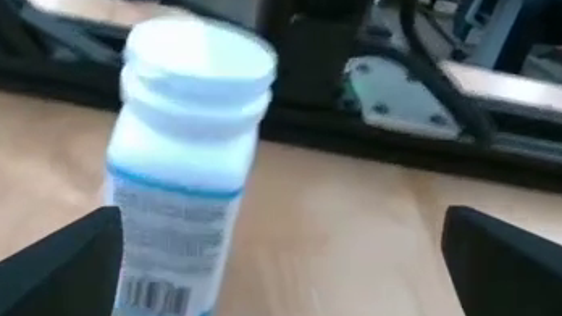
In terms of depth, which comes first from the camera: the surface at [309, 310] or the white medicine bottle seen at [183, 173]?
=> white medicine bottle seen at [183, 173]
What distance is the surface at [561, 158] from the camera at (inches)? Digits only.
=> 11.1
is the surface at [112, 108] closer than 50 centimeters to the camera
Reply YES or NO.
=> YES
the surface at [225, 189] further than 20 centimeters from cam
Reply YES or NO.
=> NO
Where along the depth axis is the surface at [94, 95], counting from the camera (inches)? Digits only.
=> 9.9
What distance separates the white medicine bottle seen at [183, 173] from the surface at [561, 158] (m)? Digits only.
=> 0.229
